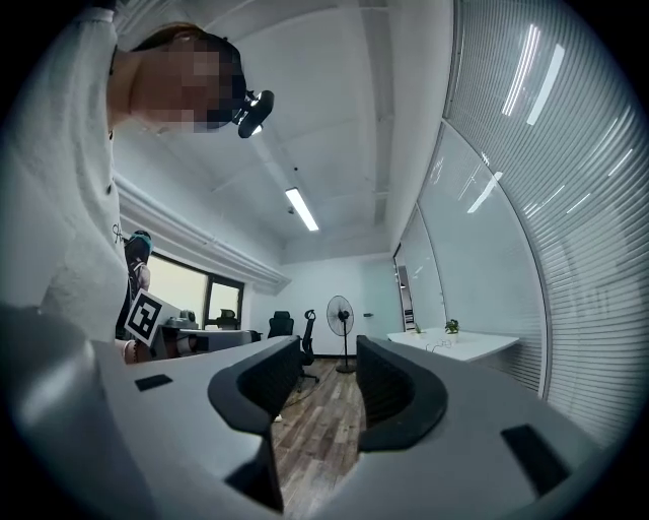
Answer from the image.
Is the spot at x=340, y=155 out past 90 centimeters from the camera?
yes

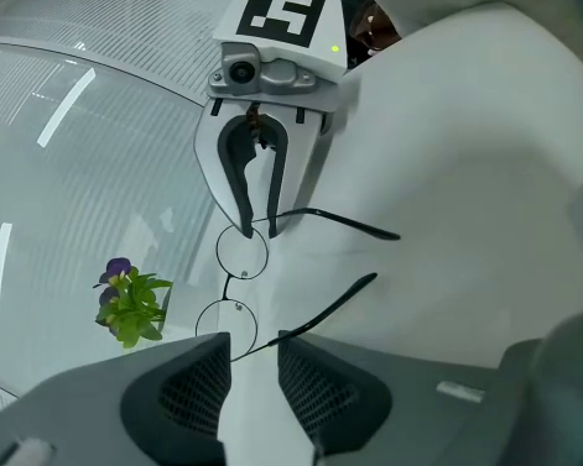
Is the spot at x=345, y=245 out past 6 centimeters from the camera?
yes

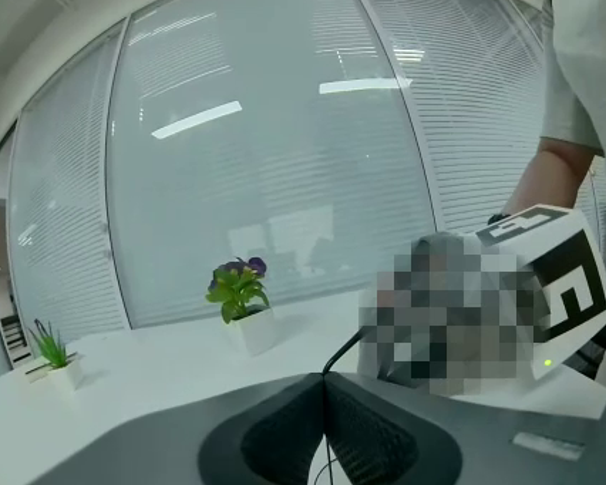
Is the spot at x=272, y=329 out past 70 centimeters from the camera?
no

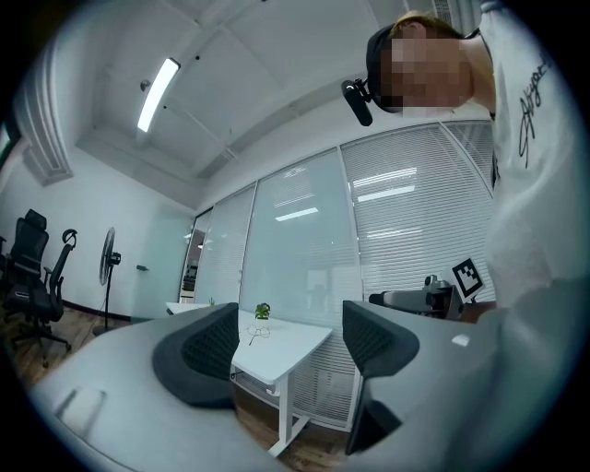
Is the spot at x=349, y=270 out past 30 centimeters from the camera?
yes

